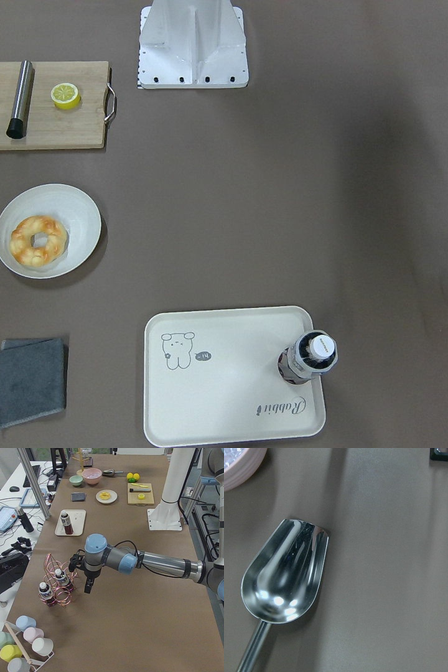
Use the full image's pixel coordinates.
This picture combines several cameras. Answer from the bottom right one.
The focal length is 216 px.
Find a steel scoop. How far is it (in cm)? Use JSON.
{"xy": [285, 574], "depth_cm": 29.8}
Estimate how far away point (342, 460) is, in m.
0.330
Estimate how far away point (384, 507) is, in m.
0.326
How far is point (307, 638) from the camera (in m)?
0.315
